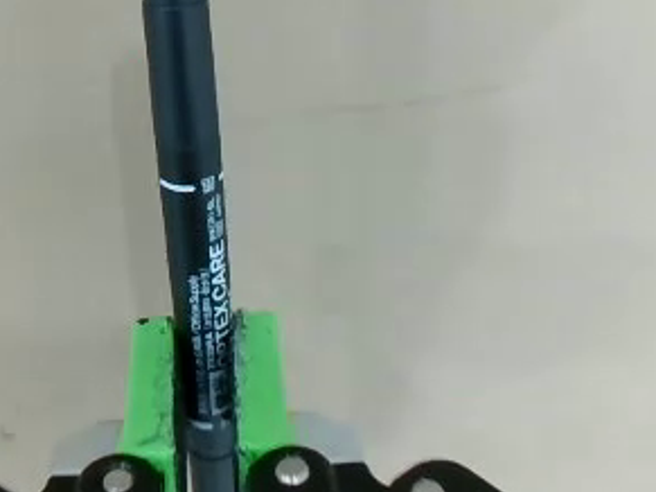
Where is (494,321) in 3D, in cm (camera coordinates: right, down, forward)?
(4.4, 2.0, 21.1)

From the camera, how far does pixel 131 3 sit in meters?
0.14

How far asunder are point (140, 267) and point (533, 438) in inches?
5.35

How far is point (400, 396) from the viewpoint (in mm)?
219

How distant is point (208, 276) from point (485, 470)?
0.16 meters

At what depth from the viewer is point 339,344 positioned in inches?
8.04

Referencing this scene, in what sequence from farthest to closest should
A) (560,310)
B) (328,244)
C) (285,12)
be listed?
(560,310) → (328,244) → (285,12)

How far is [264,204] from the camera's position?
0.578ft

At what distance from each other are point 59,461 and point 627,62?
0.17 m

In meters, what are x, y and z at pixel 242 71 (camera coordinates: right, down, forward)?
(-0.016, -0.034, 0.158)

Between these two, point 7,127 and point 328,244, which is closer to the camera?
point 7,127

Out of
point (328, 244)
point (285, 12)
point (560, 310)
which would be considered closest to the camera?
point (285, 12)

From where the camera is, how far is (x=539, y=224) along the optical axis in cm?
19.7

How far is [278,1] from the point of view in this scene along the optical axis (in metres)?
0.15

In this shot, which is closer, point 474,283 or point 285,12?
point 285,12

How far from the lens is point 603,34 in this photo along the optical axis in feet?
0.56

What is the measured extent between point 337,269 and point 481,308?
42 millimetres

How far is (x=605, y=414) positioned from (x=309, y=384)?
10.1cm

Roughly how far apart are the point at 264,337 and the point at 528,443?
139 millimetres

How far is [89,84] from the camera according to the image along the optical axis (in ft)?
0.50

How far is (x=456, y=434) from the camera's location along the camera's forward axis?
23.4 cm

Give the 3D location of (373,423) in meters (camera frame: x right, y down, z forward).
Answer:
(0.013, 0.049, 0.223)
